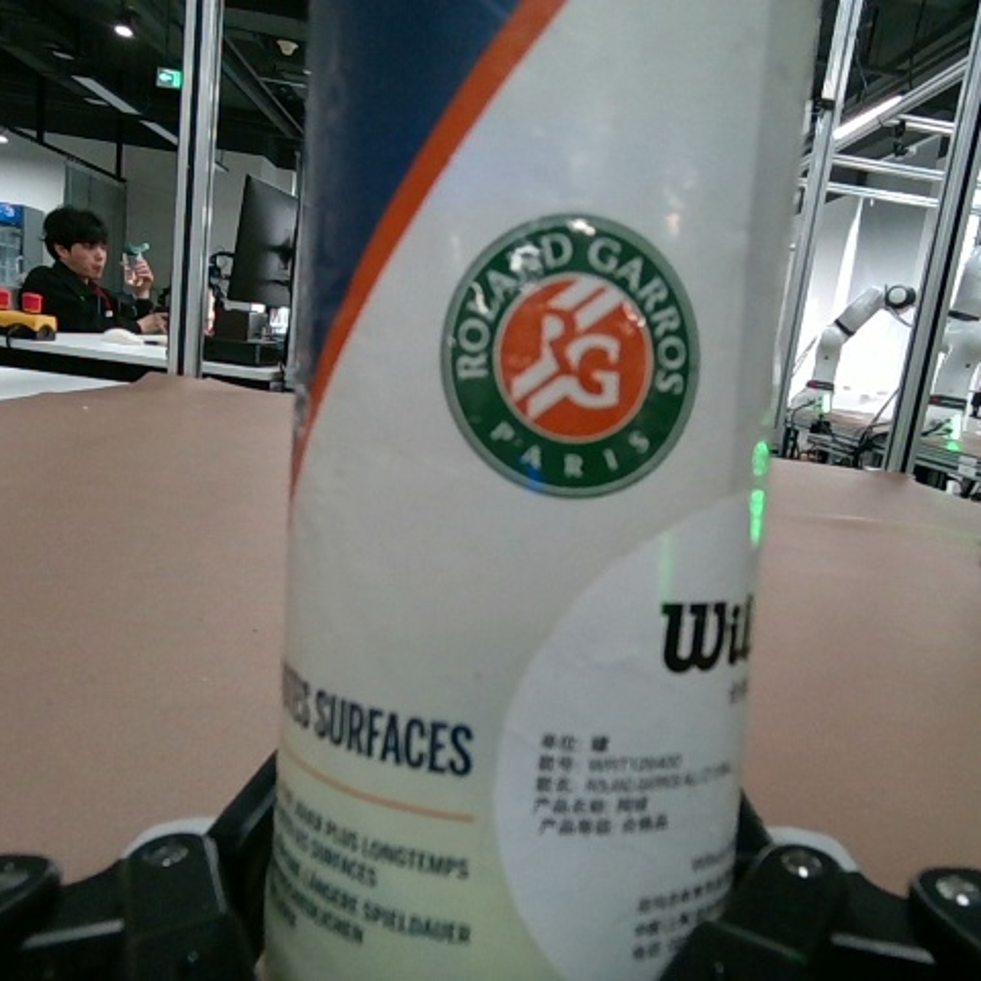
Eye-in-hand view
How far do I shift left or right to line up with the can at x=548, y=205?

0.010 meters to the right.

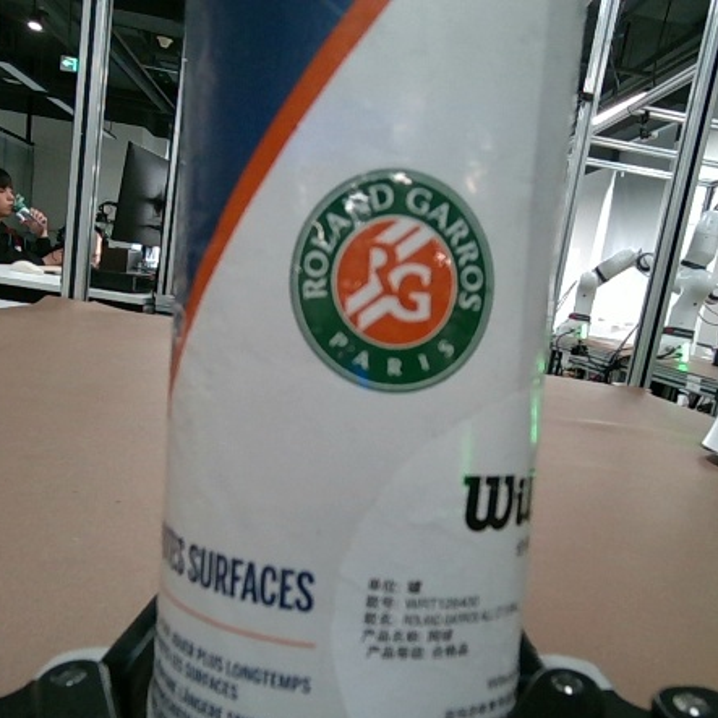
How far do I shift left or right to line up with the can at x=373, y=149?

0.011 meters to the right.

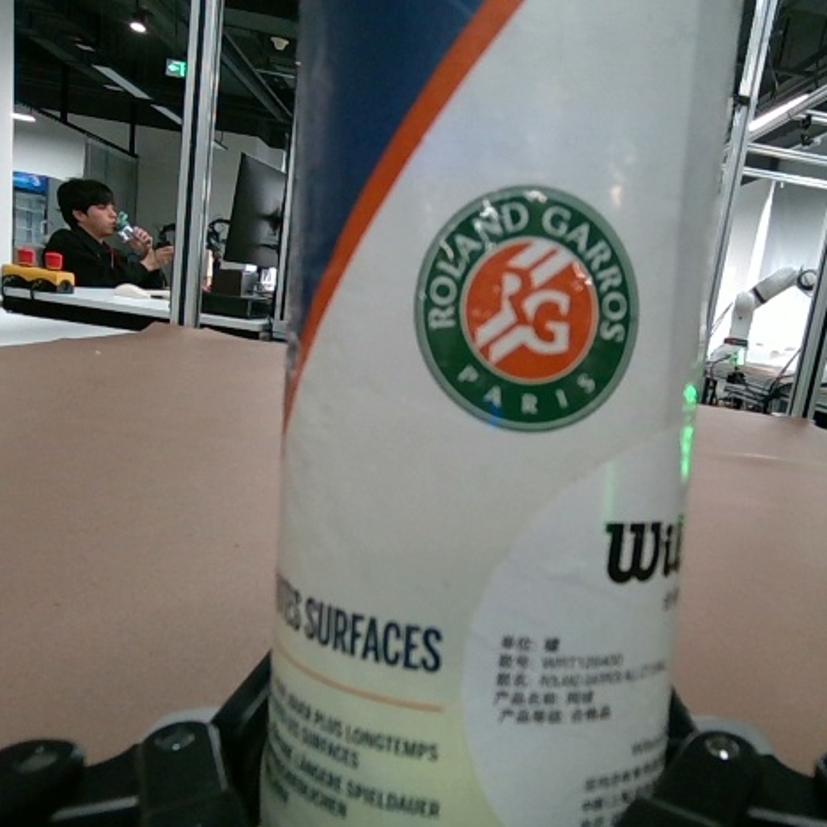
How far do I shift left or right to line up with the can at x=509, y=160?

0.011 meters to the right.

